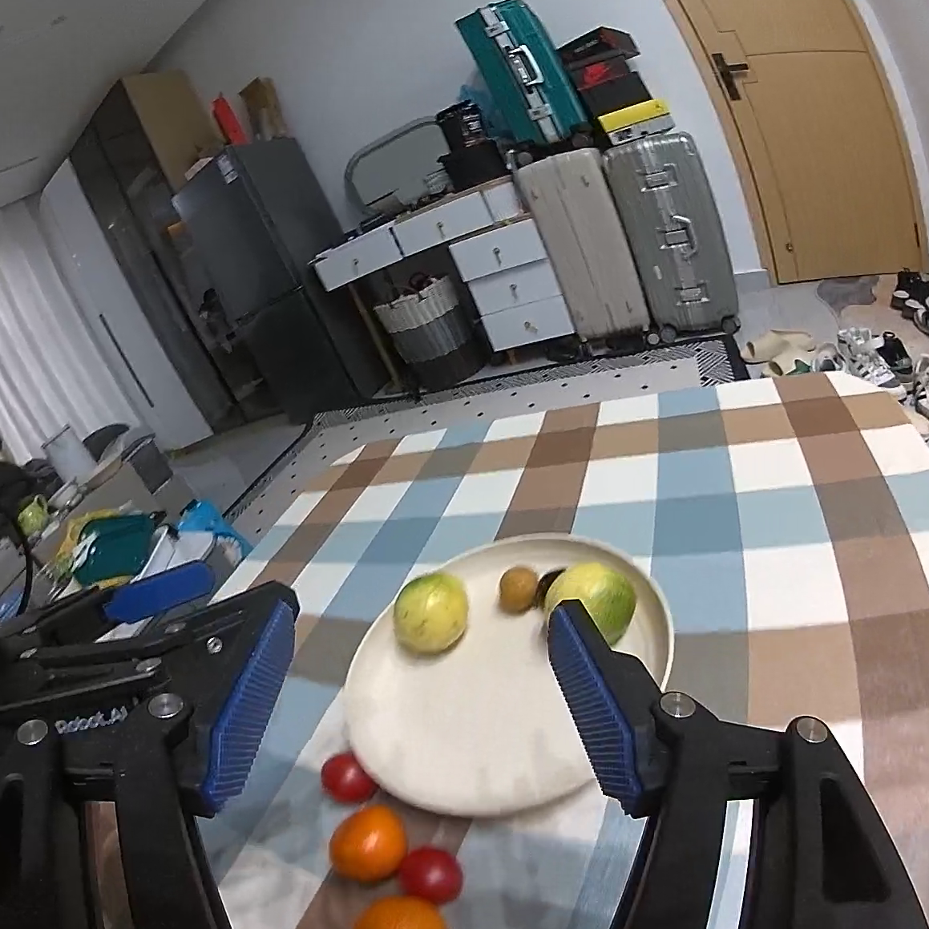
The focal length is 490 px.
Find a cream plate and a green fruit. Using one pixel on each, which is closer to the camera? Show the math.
Cream plate: at (470, 729), depth ≈ 25.7 cm
Green fruit: at (430, 610), depth ≈ 29.6 cm
Depths: 25.7 < 29.6
Closer: cream plate
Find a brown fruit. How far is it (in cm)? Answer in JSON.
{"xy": [519, 584], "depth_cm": 31.0}
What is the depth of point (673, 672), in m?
0.232
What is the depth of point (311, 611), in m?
0.417
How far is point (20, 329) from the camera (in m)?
2.475
